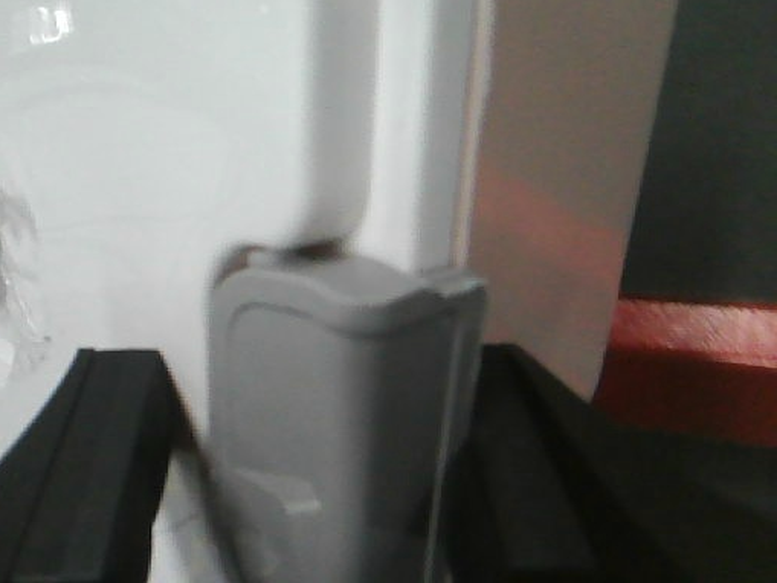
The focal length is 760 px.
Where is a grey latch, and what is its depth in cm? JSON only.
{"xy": [335, 447], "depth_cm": 8.2}
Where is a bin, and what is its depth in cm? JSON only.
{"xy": [138, 51], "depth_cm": 9.4}
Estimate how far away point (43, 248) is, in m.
0.13
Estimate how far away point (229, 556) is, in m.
0.11
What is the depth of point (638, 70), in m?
0.11
